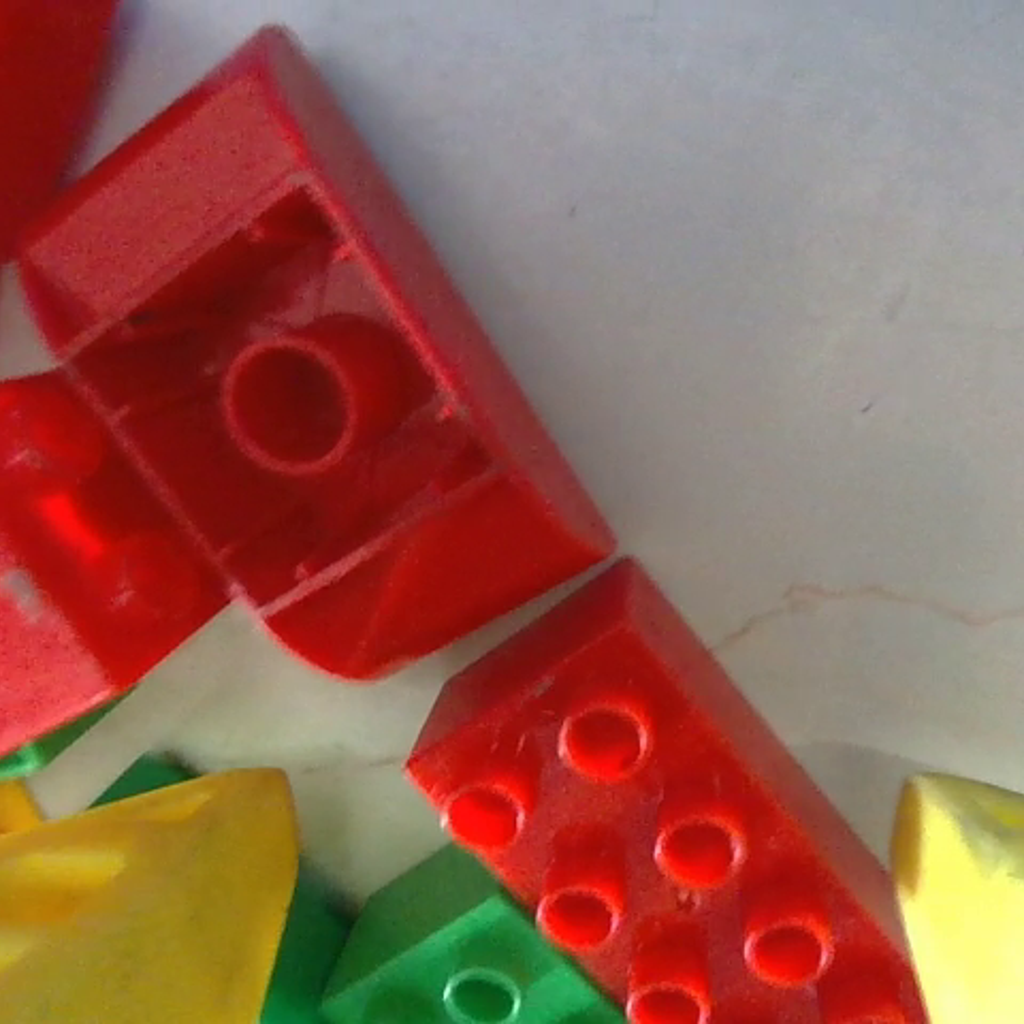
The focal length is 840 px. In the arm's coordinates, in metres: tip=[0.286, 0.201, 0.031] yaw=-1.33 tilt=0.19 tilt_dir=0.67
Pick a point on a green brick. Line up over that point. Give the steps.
Green brick: at (444, 950)
Where the gripper would land: (596, 811)
Offset right in the picture ≈ -0.018 m
Offset up in the picture ≈ -0.019 m
Picture right, in the arm's axes = (cos(yaw), sin(yaw)) = (cos(-1.33), sin(-1.33)) = (0.238, -0.971)
Picture up, in the arm's axes = (-sin(yaw), cos(yaw)) = (0.971, 0.238)
Move = offset right × picture right + offset up × picture up = -0.018 × (0.238, -0.971) + (-0.019) × (0.971, 0.238) = (-0.023, 0.013) m
New position = tip + move = (0.286, 0.201) + (-0.023, 0.013) = (0.263, 0.214) m
Distance to move = √((-0.023)² + 0.013²) = 0.026 m
Already lined up (within 0.02 m)? 0.026 ≥ 0.02, so no
